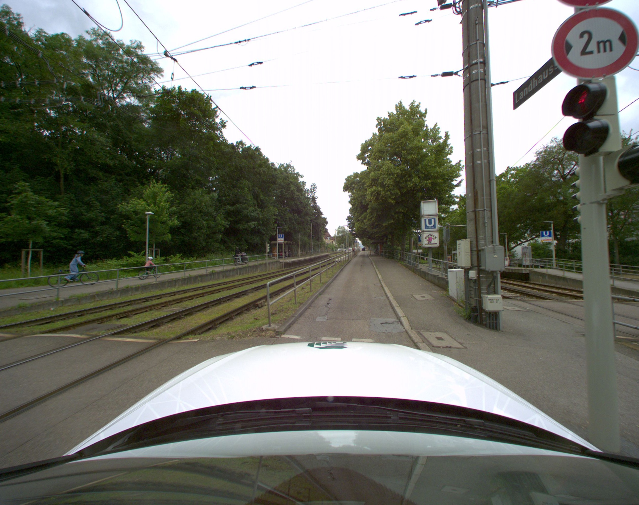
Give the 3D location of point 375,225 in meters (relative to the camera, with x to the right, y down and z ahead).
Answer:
(4.50, -2.16, 20.74)

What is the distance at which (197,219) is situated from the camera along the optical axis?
21510mm

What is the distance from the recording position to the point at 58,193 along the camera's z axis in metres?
21.2

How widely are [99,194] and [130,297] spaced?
640 inches

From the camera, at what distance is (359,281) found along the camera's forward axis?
1147cm

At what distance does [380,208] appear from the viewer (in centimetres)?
1979

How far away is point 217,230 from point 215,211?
4.46 m

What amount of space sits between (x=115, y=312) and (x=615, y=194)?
3595 cm

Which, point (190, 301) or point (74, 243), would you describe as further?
point (74, 243)

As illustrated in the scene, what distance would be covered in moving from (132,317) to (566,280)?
23.7m

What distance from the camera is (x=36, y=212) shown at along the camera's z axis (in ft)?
44.0

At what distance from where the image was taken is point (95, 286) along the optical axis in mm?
11537

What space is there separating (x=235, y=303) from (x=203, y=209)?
16.1 m

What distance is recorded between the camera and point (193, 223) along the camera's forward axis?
72.4 feet

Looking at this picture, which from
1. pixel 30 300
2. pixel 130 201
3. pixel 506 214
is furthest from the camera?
pixel 506 214

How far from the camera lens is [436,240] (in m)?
12.2

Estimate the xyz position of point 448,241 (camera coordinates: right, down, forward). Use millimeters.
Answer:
(4715, -363, 9086)

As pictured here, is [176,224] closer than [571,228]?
Yes

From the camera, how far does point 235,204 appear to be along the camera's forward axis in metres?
29.9

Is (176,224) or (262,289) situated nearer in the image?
(262,289)

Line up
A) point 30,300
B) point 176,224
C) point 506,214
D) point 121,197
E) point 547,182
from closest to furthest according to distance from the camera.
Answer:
point 30,300, point 176,224, point 121,197, point 547,182, point 506,214

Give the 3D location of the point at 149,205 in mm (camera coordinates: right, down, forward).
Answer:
(-14811, -3826, 20268)

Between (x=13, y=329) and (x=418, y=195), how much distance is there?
1969 centimetres
